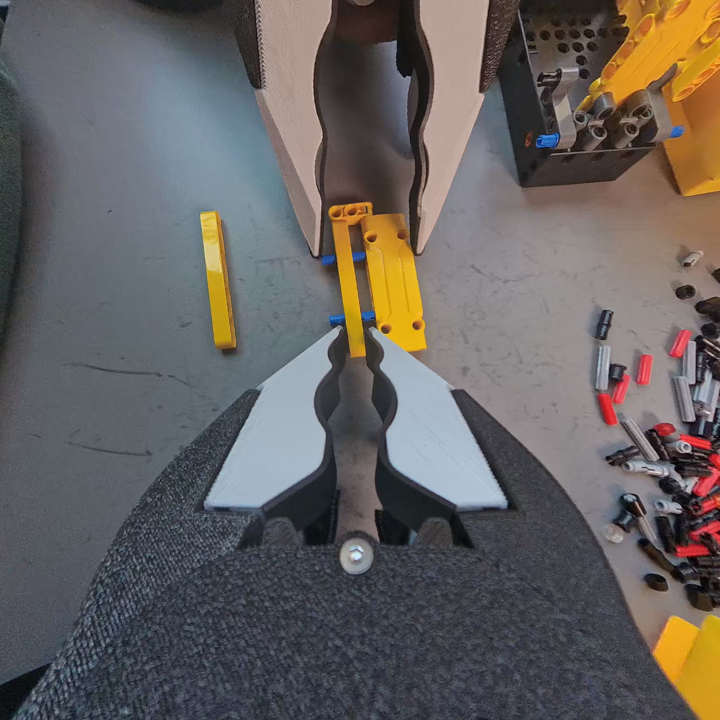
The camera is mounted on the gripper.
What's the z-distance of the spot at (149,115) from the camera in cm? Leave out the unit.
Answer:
16.5
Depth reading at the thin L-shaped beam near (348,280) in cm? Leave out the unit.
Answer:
15.3
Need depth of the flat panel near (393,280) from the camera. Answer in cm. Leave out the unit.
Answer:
15.3
